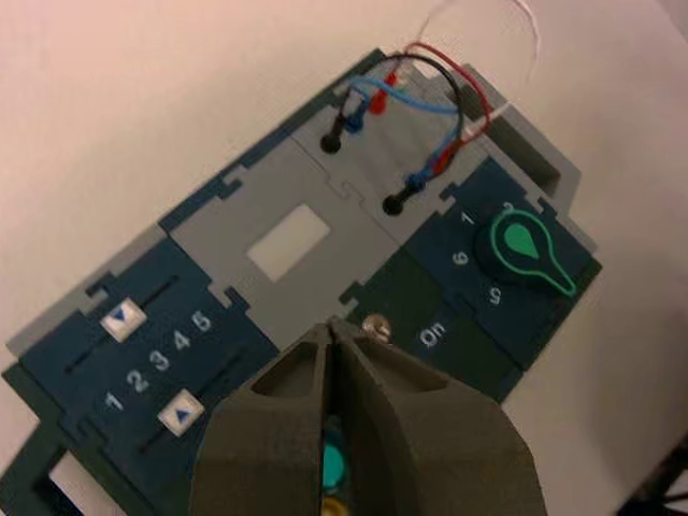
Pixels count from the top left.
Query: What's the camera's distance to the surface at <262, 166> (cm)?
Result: 28.5cm
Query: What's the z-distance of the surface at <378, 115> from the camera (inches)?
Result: 12.5in
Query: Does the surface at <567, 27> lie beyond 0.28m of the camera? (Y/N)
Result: Y
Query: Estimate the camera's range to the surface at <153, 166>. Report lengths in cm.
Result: 35.2cm
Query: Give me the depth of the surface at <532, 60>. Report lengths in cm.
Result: 49.2cm
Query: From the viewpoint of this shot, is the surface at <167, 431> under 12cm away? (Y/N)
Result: N
